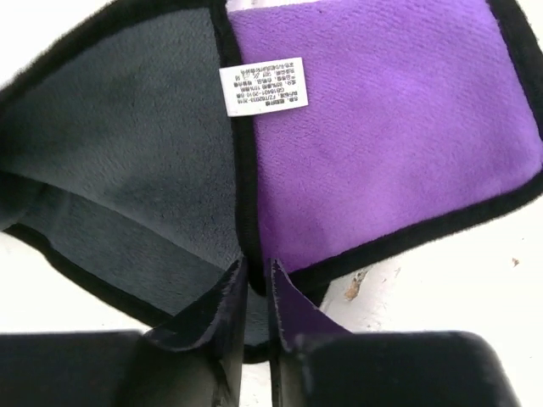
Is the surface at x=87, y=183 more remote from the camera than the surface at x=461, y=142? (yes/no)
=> yes
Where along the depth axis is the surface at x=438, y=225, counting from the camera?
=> 14.0 cm
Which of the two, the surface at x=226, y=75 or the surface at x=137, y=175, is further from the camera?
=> the surface at x=137, y=175
